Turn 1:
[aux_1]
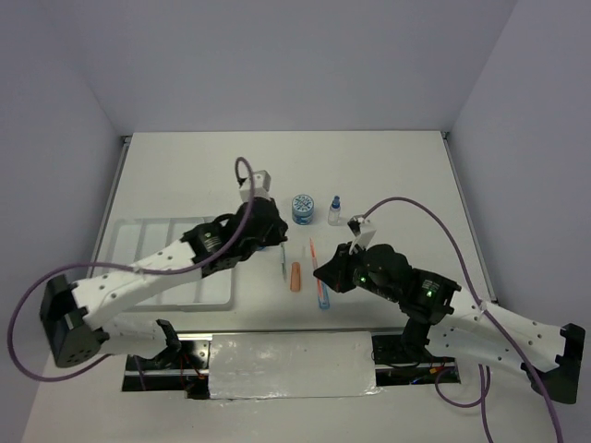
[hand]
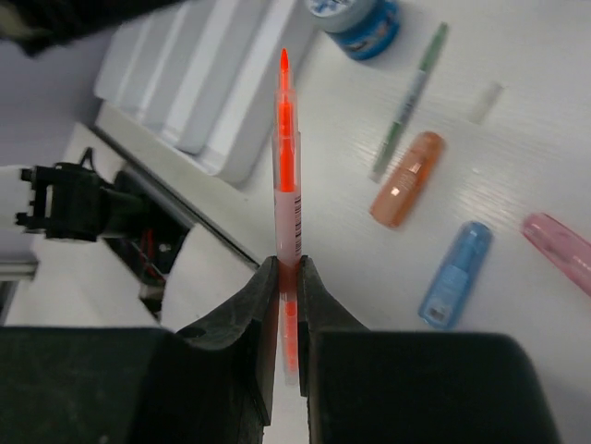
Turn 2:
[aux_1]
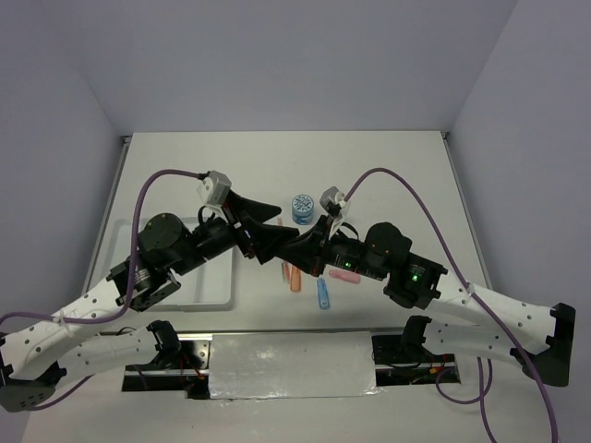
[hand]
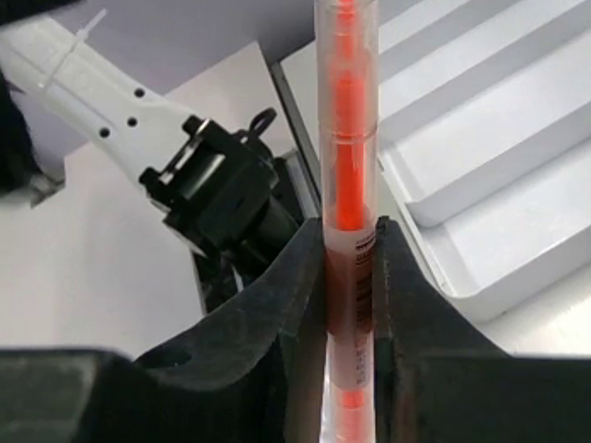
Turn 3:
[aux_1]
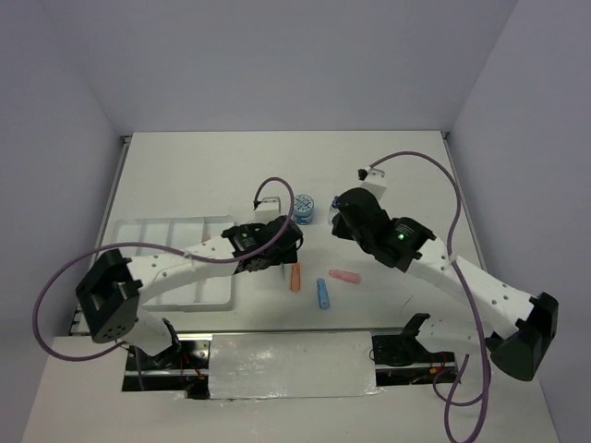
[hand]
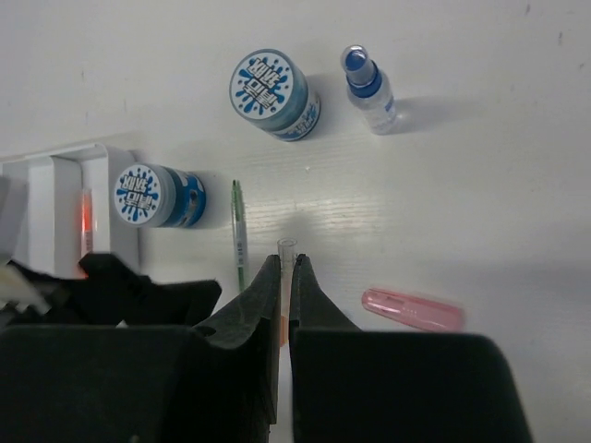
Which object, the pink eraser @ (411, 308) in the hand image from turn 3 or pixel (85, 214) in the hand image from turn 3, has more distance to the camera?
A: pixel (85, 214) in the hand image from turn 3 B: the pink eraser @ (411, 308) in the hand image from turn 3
A

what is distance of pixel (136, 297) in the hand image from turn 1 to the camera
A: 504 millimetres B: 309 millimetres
A

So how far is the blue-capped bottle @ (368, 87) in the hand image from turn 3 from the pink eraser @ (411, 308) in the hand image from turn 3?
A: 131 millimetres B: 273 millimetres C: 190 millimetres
C

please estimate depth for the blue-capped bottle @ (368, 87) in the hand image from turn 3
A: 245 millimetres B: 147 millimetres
A

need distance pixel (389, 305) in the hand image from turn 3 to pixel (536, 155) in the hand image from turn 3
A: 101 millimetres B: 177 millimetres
B

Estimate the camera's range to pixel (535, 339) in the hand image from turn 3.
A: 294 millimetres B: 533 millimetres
A

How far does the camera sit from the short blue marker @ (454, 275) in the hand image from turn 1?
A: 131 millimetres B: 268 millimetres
B

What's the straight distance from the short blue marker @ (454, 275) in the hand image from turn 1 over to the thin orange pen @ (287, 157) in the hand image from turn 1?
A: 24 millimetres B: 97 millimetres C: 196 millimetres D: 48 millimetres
C

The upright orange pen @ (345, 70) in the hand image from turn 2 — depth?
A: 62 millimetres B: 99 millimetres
B

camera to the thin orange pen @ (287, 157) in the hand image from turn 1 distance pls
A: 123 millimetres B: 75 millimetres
A

